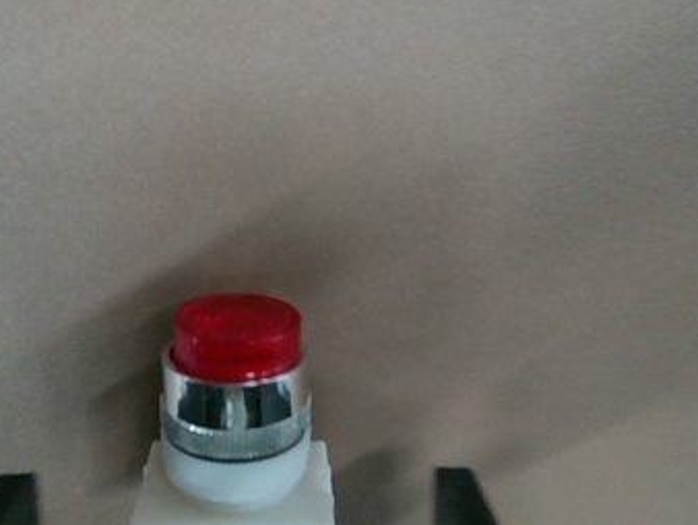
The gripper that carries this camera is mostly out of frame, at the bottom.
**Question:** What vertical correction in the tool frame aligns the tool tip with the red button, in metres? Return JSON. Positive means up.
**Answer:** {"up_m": 0.040}

